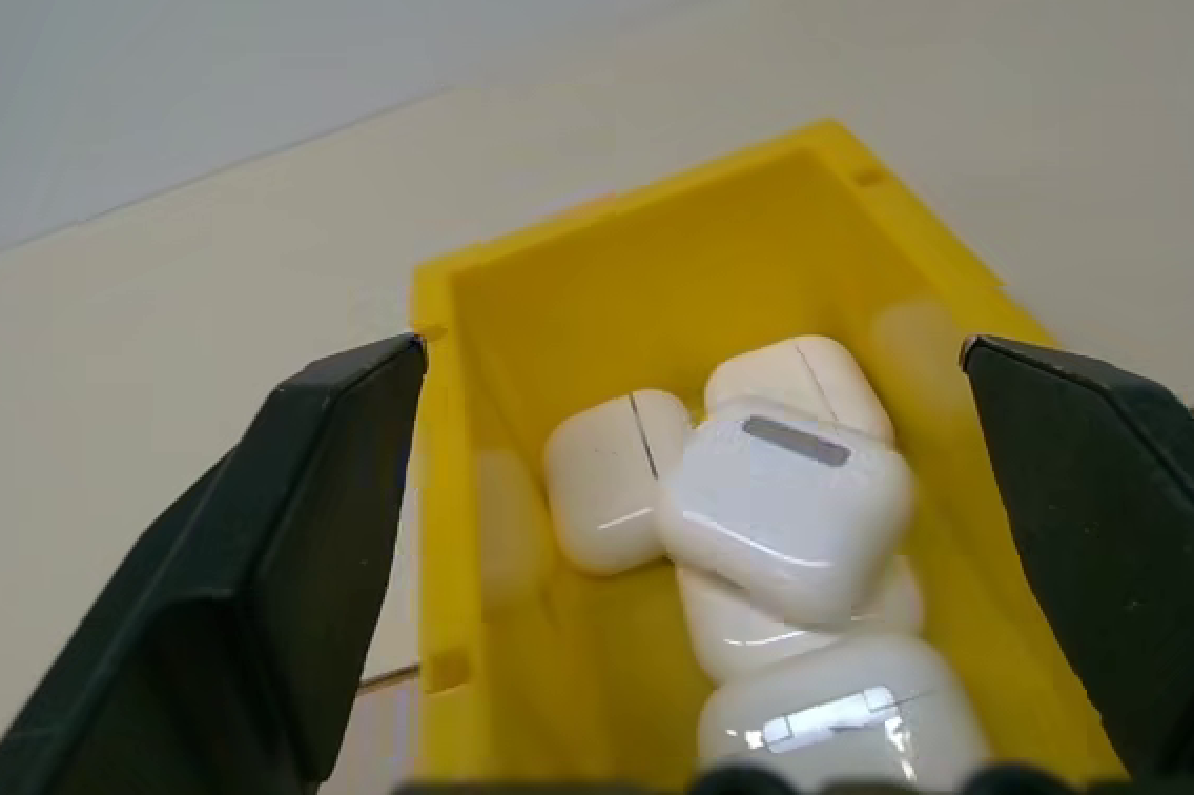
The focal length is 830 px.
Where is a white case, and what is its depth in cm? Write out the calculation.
Pixel: (871, 707)
Opposite edges: (703, 709), (974, 714)
Size in pixels = sqrt((974 - 703)^2 + (714 - 709)^2) = 271 px
Actual size: about 4.7 cm
Depth = focal length * actual size / size in pixels = 830 * 4.7 / 271 = 14.4 cm
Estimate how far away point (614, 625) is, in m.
0.192
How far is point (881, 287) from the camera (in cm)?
17.5
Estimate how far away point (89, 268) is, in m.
0.451
